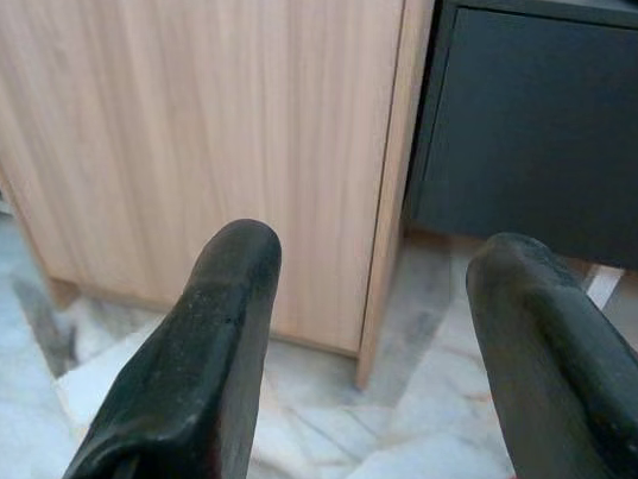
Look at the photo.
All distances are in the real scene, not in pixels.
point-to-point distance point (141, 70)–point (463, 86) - 0.391 meters
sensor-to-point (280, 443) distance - 0.711 meters
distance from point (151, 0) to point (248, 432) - 0.516 meters
